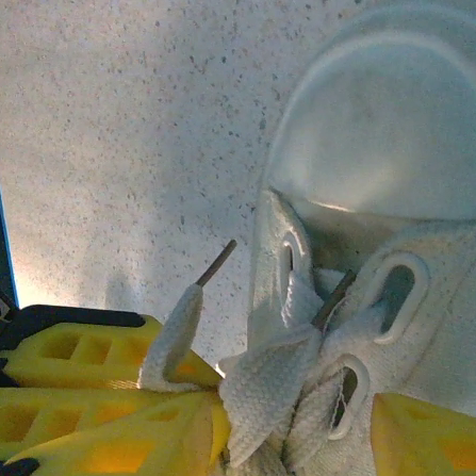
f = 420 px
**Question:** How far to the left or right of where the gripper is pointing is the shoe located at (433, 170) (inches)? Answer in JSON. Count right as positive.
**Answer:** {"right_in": 1.2}

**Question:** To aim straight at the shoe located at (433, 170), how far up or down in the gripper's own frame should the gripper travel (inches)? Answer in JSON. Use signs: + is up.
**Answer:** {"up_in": 2.0}

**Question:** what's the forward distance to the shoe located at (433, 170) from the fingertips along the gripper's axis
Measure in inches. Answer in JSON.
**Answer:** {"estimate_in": 0.8}

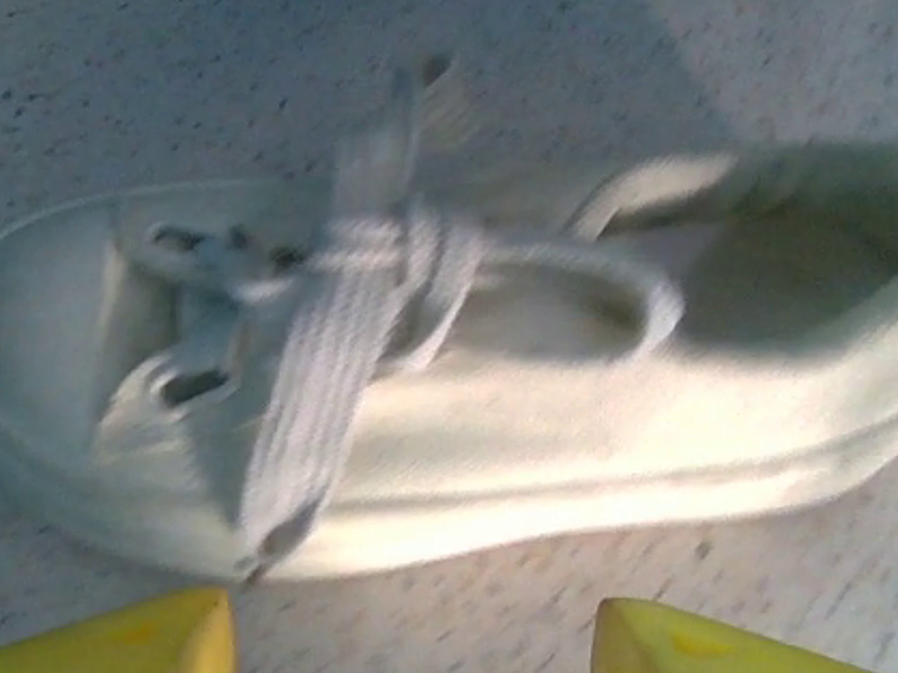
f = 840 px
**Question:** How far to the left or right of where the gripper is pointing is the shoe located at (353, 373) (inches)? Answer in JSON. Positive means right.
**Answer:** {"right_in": -0.4}

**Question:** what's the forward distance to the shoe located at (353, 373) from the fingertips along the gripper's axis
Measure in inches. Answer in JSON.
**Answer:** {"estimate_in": 2.4}

